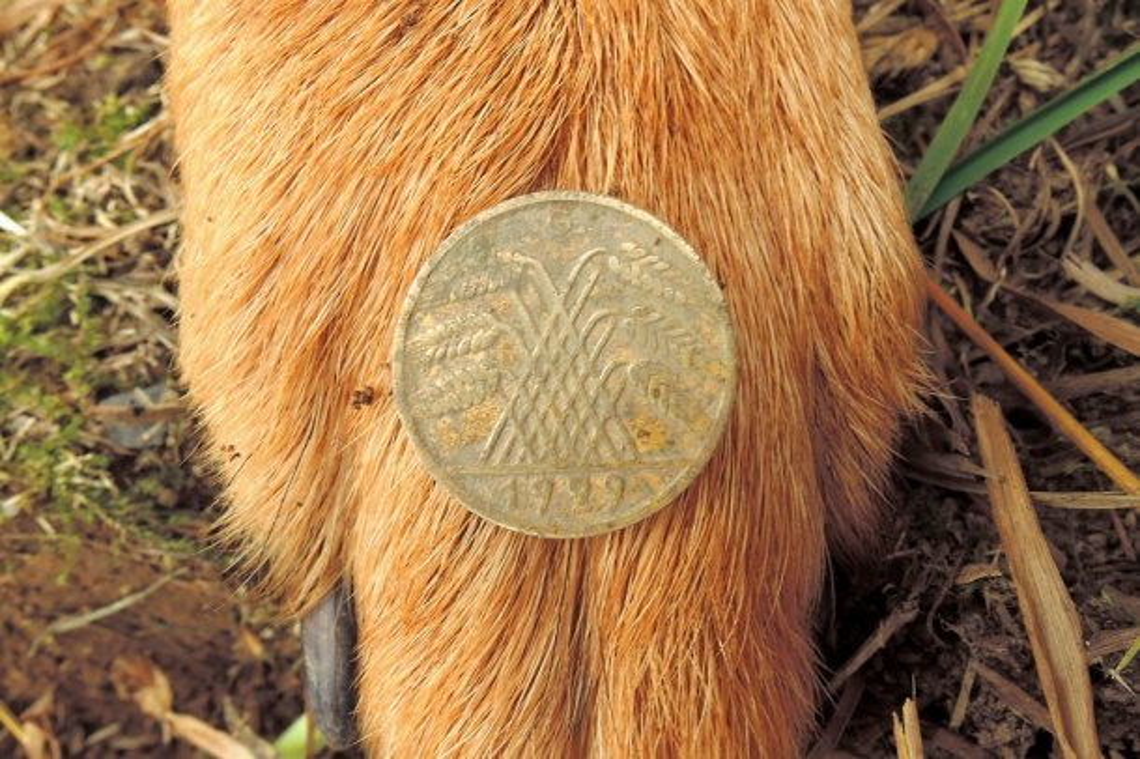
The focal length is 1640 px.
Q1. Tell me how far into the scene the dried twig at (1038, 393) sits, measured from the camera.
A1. About 12.3 centimetres.

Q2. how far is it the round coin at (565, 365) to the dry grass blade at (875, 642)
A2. About 3.6 centimetres.

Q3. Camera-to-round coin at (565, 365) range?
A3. About 9.9 centimetres.

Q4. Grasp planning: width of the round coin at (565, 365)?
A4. About 2.1 centimetres.

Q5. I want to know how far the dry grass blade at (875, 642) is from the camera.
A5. About 11.9 centimetres.

